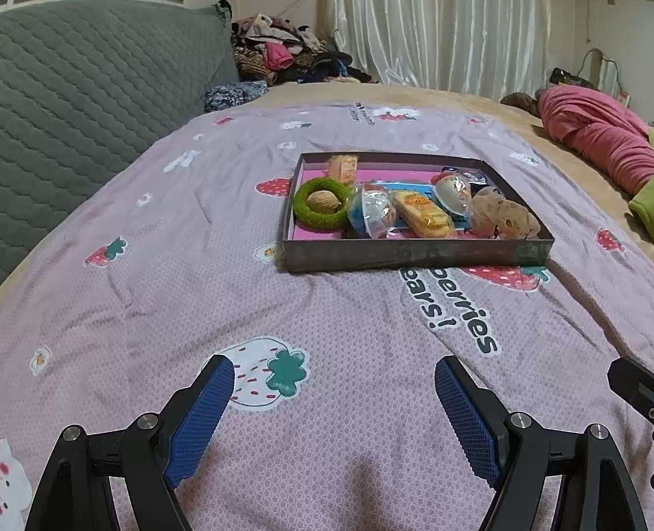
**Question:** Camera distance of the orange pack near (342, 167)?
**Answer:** 15.8 in.

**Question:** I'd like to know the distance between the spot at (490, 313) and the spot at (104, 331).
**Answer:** It comes to 13.8 in.

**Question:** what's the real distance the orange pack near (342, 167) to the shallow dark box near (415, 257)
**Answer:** approx 7.3 in

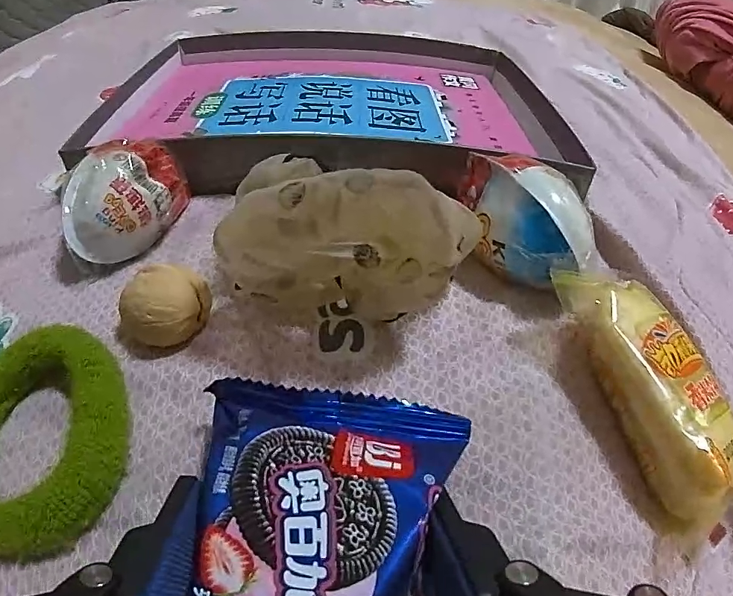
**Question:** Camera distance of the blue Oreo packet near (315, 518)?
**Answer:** 3.6 in.

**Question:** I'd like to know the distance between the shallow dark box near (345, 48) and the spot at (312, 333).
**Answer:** It comes to 13.2 in.

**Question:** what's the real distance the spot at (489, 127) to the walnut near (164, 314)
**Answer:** approx 10.3 in

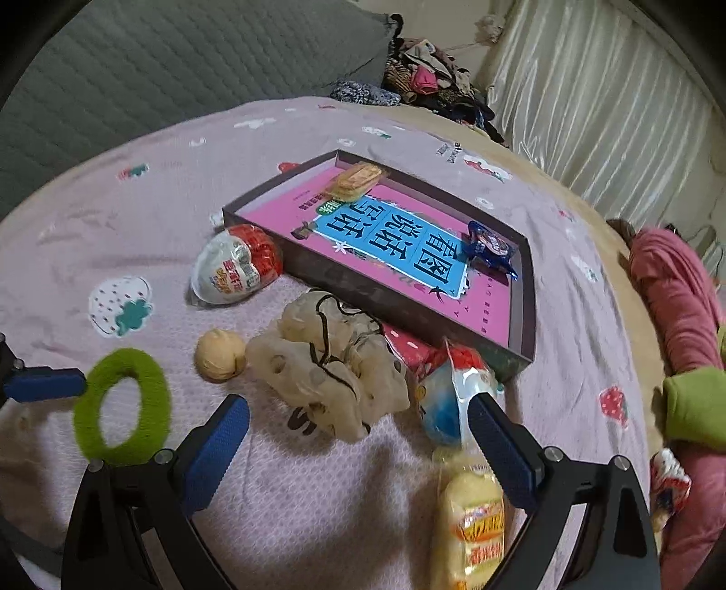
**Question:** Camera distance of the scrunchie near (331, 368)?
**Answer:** 4.8 in.

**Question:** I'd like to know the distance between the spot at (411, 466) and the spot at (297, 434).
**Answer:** It comes to 2.7 in.

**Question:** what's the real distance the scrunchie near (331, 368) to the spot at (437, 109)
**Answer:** approx 72.0 in

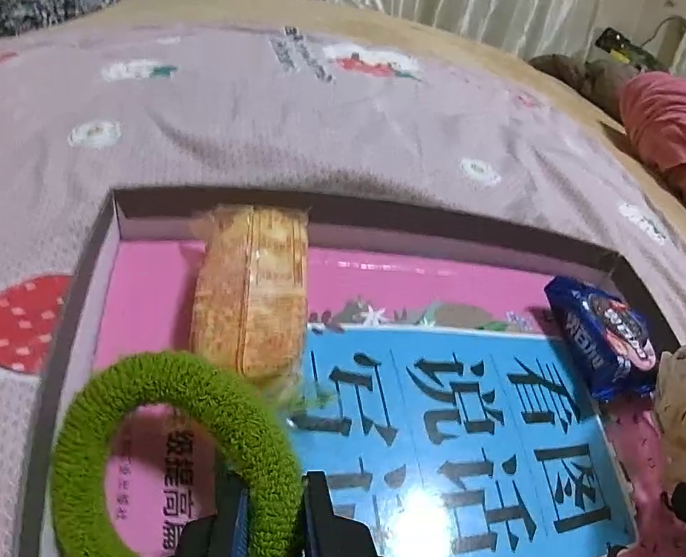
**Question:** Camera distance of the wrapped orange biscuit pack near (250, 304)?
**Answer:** 5.7 in.

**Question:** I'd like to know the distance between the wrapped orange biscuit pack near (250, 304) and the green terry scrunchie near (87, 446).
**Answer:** It comes to 2.7 in.

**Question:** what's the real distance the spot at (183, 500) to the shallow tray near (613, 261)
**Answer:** approx 11.2 in

